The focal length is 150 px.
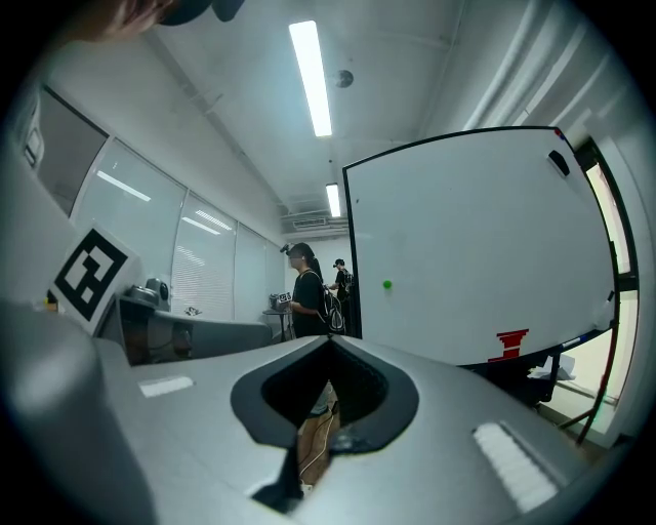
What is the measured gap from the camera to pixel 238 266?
2544 millimetres

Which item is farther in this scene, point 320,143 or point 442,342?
point 320,143

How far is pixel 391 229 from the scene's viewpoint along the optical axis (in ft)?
1.921

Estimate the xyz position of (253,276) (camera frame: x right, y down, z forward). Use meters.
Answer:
(-1.558, 0.331, 2.978)

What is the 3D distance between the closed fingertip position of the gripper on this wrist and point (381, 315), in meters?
0.527

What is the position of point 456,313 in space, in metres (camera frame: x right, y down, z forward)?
(0.431, 0.181, 0.426)

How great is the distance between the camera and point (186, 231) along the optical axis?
5.032 feet

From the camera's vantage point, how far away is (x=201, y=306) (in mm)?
1736

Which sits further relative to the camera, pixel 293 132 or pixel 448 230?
pixel 293 132

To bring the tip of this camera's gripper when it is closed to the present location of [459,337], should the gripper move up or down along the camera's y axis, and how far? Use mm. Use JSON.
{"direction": "down", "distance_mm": 213}

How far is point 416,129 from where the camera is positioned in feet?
5.548

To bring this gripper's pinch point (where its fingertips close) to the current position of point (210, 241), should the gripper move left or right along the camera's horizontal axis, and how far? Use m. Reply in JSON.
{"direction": "left", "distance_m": 1.751}

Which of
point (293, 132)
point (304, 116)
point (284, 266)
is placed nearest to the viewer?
point (304, 116)

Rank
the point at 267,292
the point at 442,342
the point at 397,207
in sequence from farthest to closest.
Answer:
the point at 267,292 > the point at 397,207 > the point at 442,342

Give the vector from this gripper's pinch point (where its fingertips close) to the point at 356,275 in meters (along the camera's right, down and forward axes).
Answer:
(0.117, 0.010, 0.532)

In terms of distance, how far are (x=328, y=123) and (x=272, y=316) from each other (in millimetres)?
3716

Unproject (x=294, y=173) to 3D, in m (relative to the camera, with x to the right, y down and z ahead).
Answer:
(-0.701, -1.726, 2.824)

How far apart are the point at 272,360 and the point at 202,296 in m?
2.478

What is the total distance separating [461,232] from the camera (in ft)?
1.466

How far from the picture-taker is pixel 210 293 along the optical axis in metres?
1.917

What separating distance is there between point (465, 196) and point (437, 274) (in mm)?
318

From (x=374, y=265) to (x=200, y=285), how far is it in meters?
2.288

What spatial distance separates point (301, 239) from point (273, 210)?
1419 millimetres

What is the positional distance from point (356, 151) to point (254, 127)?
64.55 inches

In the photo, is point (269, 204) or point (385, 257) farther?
point (269, 204)

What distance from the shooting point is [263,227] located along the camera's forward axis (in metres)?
3.357

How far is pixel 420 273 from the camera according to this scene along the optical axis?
51.1 centimetres
